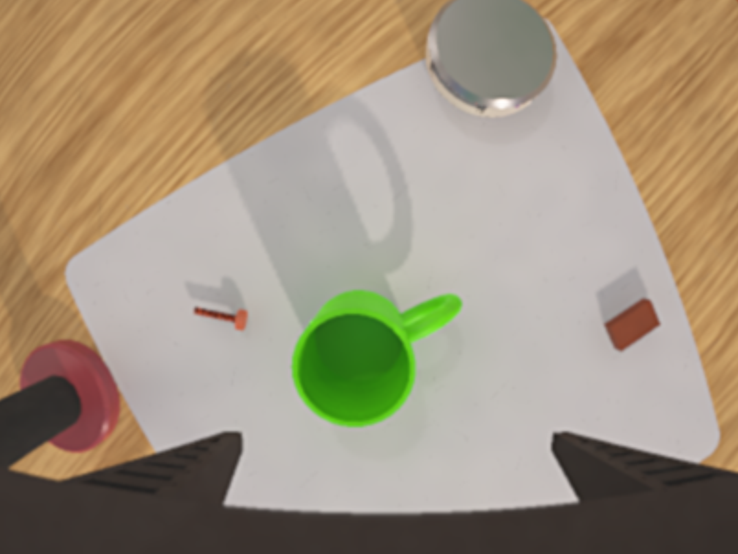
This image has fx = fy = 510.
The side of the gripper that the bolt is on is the left.
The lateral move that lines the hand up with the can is 7.1 centimeters to the right.
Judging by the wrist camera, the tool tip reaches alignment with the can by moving up.
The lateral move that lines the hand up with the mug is 0.8 centimeters to the left.
